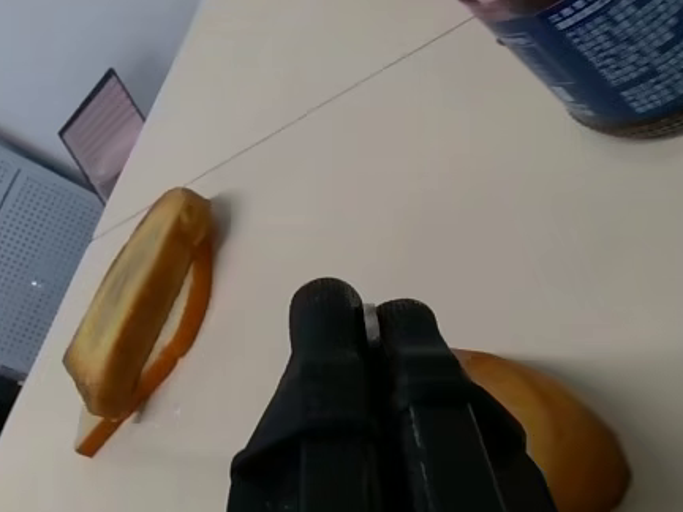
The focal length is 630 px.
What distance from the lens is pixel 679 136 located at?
159 millimetres

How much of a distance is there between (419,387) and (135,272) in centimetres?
32.7

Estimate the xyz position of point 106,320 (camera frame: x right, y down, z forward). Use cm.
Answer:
(-14.4, 3.9, 37.1)

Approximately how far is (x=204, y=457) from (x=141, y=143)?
1.732 feet

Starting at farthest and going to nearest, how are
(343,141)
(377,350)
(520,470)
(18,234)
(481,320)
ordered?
(18,234) → (343,141) → (481,320) → (377,350) → (520,470)

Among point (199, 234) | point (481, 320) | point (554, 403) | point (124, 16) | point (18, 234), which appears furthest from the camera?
point (18, 234)

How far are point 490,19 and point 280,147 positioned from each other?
22.8 centimetres

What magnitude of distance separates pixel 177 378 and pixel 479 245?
19.8 cm

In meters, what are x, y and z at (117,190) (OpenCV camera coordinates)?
(-0.253, -0.074, 0.690)

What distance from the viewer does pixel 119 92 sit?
98.2 cm

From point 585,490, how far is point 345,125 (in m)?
0.226

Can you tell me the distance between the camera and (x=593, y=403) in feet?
0.459

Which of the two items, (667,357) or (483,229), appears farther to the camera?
(483,229)

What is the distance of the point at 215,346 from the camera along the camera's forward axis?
30.9 cm

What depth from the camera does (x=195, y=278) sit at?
0.346 m

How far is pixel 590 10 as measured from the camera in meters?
0.134

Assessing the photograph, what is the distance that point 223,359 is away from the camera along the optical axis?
0.296 metres

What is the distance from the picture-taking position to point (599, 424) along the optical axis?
131mm

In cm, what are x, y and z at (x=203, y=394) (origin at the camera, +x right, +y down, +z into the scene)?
(-6.7, 6.7, 29.5)

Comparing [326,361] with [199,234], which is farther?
[199,234]

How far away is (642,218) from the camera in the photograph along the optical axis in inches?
6.14

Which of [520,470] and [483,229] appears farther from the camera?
[483,229]

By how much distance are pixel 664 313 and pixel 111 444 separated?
0.318 meters
